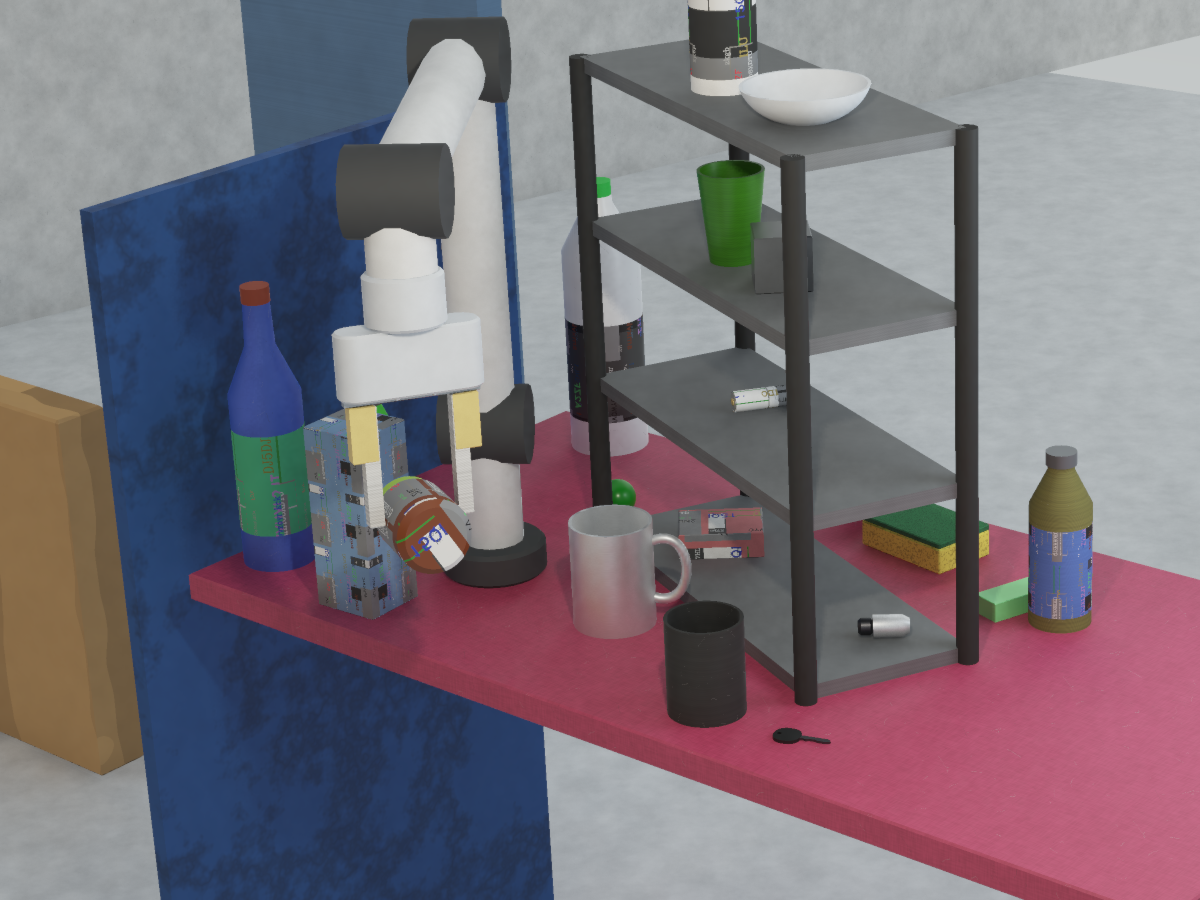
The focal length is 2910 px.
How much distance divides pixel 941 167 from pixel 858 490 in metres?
4.505

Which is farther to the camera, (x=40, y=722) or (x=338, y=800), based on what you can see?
(x=40, y=722)

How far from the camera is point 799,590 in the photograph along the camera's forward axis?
263.2 centimetres

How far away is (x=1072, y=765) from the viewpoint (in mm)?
2540

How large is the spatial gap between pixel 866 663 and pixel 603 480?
43.2cm

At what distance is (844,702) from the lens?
267.7 cm

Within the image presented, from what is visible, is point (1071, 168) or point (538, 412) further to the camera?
point (1071, 168)

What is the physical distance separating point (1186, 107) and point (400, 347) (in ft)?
17.427

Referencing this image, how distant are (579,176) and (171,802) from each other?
847 millimetres

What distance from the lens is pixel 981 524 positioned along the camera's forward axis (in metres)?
2.964

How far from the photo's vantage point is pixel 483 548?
9.726 ft

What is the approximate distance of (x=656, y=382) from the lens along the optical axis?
2971 mm

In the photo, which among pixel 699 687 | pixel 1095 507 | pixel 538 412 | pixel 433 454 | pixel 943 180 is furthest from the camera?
pixel 943 180

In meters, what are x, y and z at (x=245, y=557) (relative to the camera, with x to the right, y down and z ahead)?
(-0.371, 0.113, 3.041)

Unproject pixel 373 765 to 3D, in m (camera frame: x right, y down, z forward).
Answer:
(-0.267, 0.372, 3.428)

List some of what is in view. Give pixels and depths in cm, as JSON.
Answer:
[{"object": "block", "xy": [1004, 601], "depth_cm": 282.1}, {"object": "box", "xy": [340, 521], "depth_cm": 288.2}]

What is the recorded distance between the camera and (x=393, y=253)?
8.154ft

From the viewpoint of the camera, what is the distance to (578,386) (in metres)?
3.271
